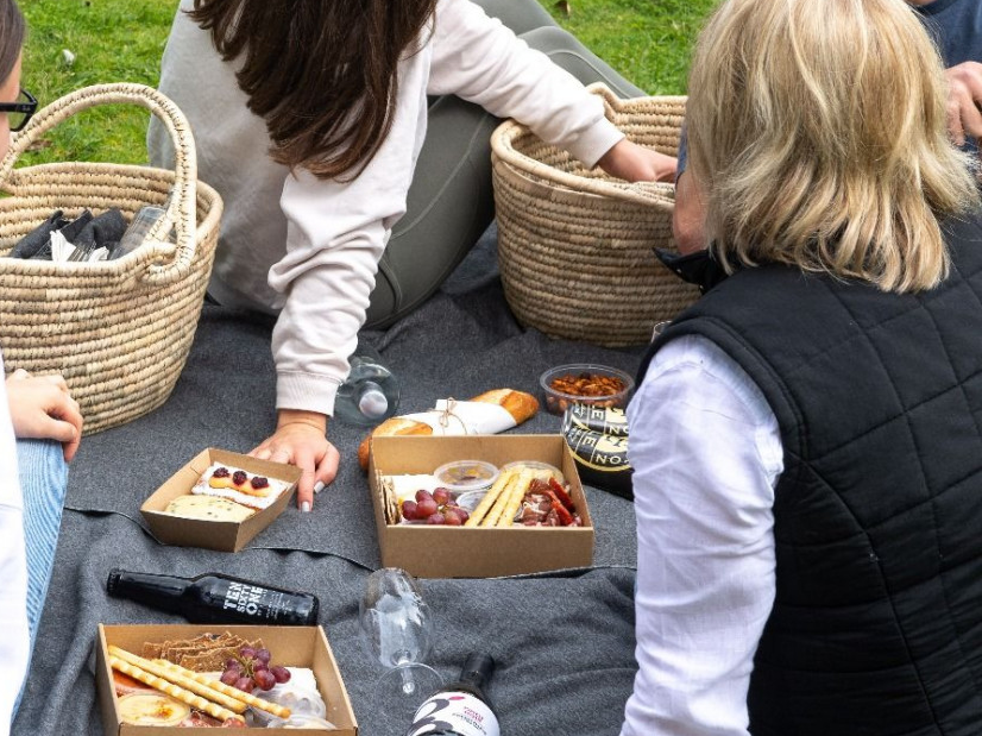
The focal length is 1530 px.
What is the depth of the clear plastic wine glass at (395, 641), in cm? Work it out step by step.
Endpoints: (391, 568), (408, 698)
Actual size ≈ 21.0 cm
Size in the image = sqrt((408 - 391)^2 + (698 - 568)^2) = 131 px
Distance from the camera = focal length * actual size / size in the image = 1530 * 21.0 / 131 = 245.3 cm
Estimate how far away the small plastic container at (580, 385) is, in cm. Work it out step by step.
Endpoints: (541, 392), (632, 381)
Actual size ≈ 19.5 cm
Size in the image = sqrt((632 - 541)^2 + (392 - 381)^2) = 92 px
Distance from the camera = focal length * actual size / size in the image = 1530 * 19.5 / 92 = 324.3 cm
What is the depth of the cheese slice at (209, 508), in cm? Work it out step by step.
Endpoints: (169, 503), (254, 514)
Actual size ≈ 15.3 cm
Size in the image = sqrt((254 - 169)^2 + (514 - 503)^2) = 86 px
Distance from the camera = focal length * actual size / size in the image = 1530 * 15.3 / 86 = 272.2 cm
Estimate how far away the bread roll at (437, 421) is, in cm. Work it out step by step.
Endpoints: (358, 450), (537, 399)
Actual size ≈ 38.8 cm
Size in the image = sqrt((537 - 358)^2 + (450 - 399)^2) = 186 px
Distance from the camera = focal length * actual size / size in the image = 1530 * 38.8 / 186 = 319.2 cm
